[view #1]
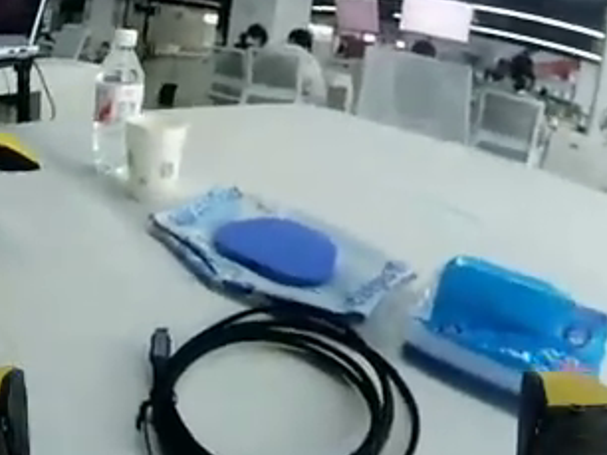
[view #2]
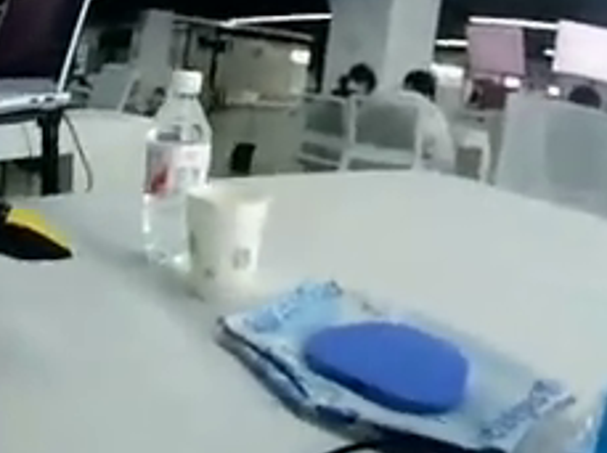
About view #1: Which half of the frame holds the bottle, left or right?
Left

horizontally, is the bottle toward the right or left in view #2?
Left

